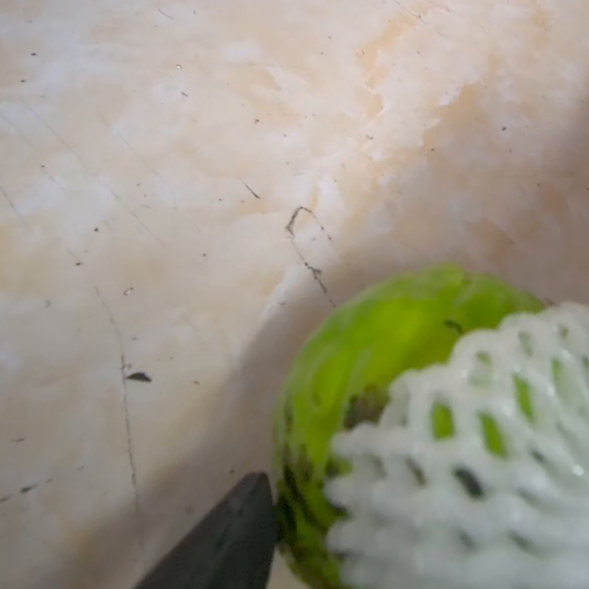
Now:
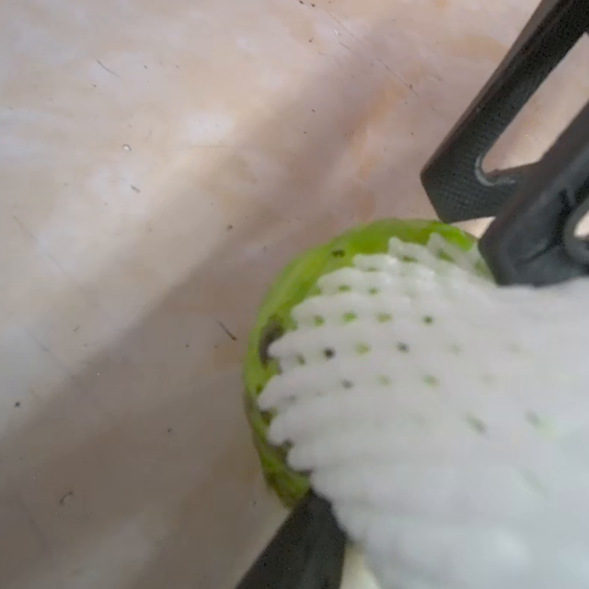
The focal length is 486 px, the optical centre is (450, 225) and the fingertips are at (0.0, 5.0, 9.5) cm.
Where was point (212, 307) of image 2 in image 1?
[241, 174]
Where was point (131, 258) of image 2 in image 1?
[179, 140]
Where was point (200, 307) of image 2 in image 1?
[231, 174]
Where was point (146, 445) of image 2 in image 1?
[186, 263]
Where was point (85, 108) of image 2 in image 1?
[149, 41]
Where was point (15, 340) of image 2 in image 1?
[96, 190]
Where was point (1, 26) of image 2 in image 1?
out of view
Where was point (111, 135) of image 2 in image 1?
[168, 58]
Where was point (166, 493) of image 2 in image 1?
[200, 296]
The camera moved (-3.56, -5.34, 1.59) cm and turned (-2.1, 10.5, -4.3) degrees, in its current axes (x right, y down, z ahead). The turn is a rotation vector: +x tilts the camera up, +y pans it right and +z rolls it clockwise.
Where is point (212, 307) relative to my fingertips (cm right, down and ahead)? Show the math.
In image 1: (241, 174)
Lens distortion: small
Corrected for the turn = (241, 174) rotated by (2.1, -10.5, 4.3) degrees = (129, 129)
Parallax in y = 129 - 307 = -178 px
Pixels from centre = 129 - 225 = -96 px
Depth = (focal length × move down - pixels from centre × move ahead) / parallax = (486 × (-5.34) - (-96) × 1.59) / (-178) = (-2595.24 - (-152.64)) / (-178) = -2442.6 / (-178) = 13.7 cm
Right of the camera = (x - centre x) × depth / focal length = (212 - 450) × 13.7 / 486 = -6.7 cm
Down from the camera = (y - centre y) × depth / focal length = (307 - 225) × 13.7 / 486 = 2.3 cm
Offset = (right, down, depth) - fingertips = (-6.7, 2.3, 13.7) - (0.0, 5.0, 9.5) = (-6.7, -2.7, 4.2) cm
Is that point where the fingertips would close? no
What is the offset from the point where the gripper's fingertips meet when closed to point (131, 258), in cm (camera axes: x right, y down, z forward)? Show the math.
In image 1: (179, 140)
Lens distortion: small
Corrected for the turn = (179, 140) rotated by (2.1, -10.5, 4.3) degrees = (54, 82)
Parallax in y = 82 - 258 = -176 px
Pixels from centre = 82 - 225 = -143 px
Depth = (focal length × move down - pixels from centre × move ahead) / parallax = (486 × (-5.34) - (-143) × 1.59) / (-176) = (-2595.24 - (-227.37)) / (-176) = -2367.87 / (-176) = 13.5 cm
Right of the camera = (x - centre x) × depth / focal length = (131 - 450) × 13.5 / 486 = -8.9 cm
Down from the camera = (y - centre y) × depth / focal length = (258 - 225) × 13.5 / 486 = 0.9 cm
Offset = (right, down, depth) - fingertips = (-8.9, 0.9, 13.5) - (0.0, 5.0, 9.5) = (-8.9, -4.1, 4.0) cm
Is that point where the fingertips would close? no
